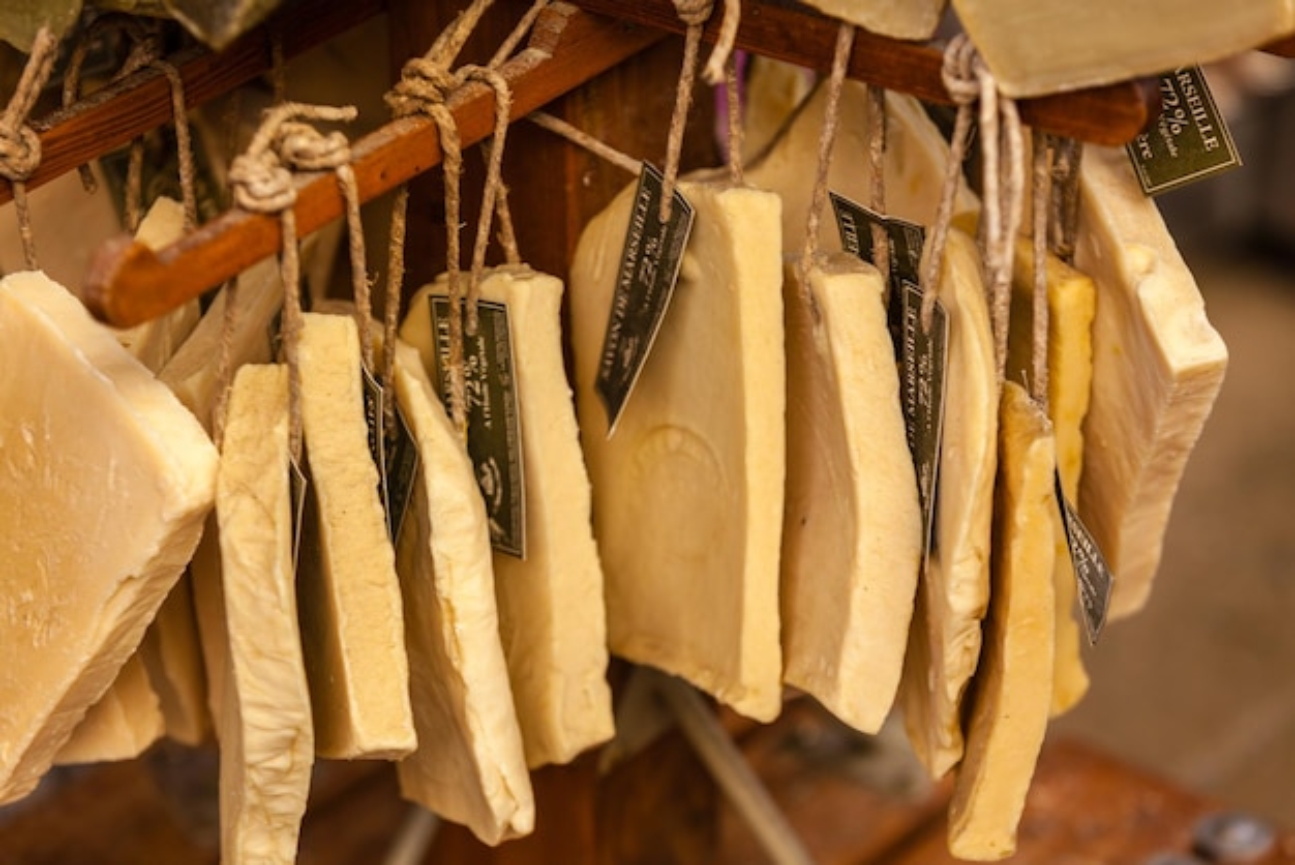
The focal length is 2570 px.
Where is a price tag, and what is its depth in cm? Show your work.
Position in the image: (642, 290)
Edge pixels: (609, 435), (660, 174)
Size in pixels = sqrt((660 - 609)**2 + (435 - 174)**2) = 266 px
Physical size ~ 6.5 cm
Depth = focal length * physical size / size in pixels = 2570 * 6.5 / 266 = 62.8 cm
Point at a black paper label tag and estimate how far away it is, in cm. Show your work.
Position in the image: (923, 396)
Edge pixels: (915, 284), (923, 565)
Size in pixels = sqrt((923 - 915)**2 + (565 - 284)**2) = 281 px
Physical size ~ 6.6 cm
Depth = focal length * physical size / size in pixels = 2570 * 6.6 / 281 = 60.4 cm
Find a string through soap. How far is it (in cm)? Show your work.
Position in the image: (1039, 265)
Edge pixels: (1041, 133), (1043, 408)
Size in pixels = sqrt((1043 - 1041)**2 + (408 - 133)**2) = 275 px
Physical size ~ 6.3 cm
Depth = focal length * physical size / size in pixels = 2570 * 6.3 / 275 = 58.9 cm
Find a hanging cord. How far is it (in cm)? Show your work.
Position in the image: (280, 199)
Edge pixels: (272, 108), (296, 460)
Size in pixels = sqrt((296 - 272)**2 + (460 - 108)**2) = 353 px
Physical size ~ 7.8 cm
Depth = focal length * physical size / size in pixels = 2570 * 7.8 / 353 = 56.8 cm
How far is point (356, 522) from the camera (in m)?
0.595
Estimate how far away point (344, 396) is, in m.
0.592
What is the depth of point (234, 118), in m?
0.683
